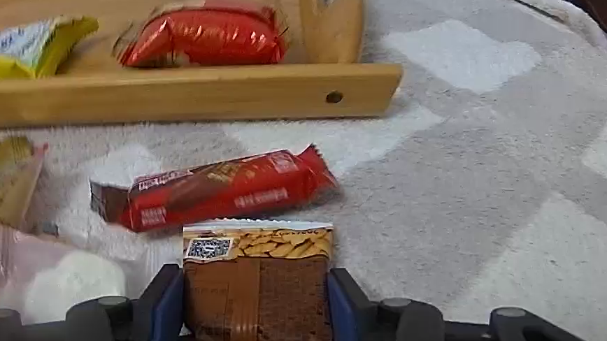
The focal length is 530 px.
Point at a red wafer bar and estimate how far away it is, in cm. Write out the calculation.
Position in the image: (252, 184)
Endpoints: (95, 211), (330, 172)
Size in pixels = √((330 - 95)² + (211 - 172)²) = 238 px
True size ≈ 9.1 cm
Distance = focal length × true size / size in pixels = 530 × 9.1 / 238 = 20.3 cm
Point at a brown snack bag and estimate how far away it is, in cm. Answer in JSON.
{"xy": [255, 298], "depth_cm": 12.9}
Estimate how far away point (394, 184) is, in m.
0.214
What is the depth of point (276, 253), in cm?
13.5
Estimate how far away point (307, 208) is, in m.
0.205
